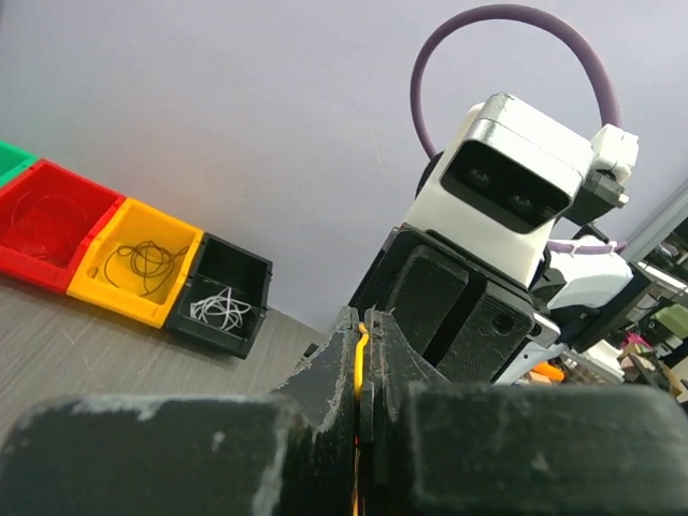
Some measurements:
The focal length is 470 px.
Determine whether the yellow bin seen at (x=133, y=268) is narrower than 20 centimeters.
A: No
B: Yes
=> B
